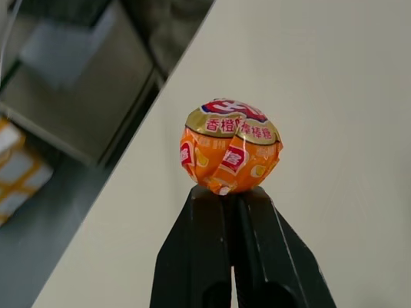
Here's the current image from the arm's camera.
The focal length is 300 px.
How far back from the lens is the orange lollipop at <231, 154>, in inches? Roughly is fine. About 3 in
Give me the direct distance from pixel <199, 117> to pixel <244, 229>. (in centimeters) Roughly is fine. About 3 cm
